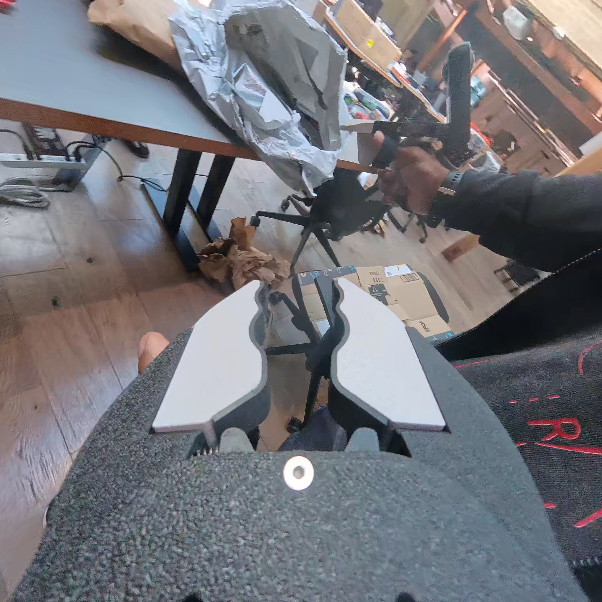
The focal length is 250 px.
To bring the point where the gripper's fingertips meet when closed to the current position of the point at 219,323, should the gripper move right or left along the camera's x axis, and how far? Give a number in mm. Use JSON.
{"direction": "left", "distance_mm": 30}

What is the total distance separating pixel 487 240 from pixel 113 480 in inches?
19.08

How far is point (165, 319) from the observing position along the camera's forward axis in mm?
1023

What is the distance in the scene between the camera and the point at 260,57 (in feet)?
2.27

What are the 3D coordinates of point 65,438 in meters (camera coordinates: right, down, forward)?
(-0.667, 0.390, 0.715)

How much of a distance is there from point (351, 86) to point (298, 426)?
5.844ft

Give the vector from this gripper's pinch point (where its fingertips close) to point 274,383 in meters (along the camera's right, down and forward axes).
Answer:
(-0.121, 0.388, 1.017)

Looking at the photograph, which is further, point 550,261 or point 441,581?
point 550,261

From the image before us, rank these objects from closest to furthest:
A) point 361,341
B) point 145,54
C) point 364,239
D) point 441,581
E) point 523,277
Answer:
point 441,581 → point 361,341 → point 145,54 → point 364,239 → point 523,277

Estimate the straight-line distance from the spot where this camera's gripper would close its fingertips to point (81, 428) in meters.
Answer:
0.96

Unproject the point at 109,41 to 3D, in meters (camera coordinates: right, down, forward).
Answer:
(-0.396, -0.538, 0.524)

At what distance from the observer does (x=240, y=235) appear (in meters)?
1.36

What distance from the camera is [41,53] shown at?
0.41 metres

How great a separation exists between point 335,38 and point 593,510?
4.09 metres

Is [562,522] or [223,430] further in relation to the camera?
[562,522]

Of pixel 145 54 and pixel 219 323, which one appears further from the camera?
pixel 145 54

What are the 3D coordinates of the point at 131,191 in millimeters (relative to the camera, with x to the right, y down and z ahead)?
(-829, -536, 1233)

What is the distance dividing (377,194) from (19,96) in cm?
119.8

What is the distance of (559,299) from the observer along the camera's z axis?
0.35m

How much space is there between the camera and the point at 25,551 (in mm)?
594

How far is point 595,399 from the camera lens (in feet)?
0.67

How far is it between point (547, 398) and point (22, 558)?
42.16 inches

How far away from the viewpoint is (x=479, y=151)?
7.859 ft

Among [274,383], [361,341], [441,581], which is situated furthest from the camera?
[274,383]

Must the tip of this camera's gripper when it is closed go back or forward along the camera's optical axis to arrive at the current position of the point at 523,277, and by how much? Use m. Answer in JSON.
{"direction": "forward", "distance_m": 3.885}

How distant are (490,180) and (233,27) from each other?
0.69 meters

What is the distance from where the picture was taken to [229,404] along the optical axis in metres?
0.07
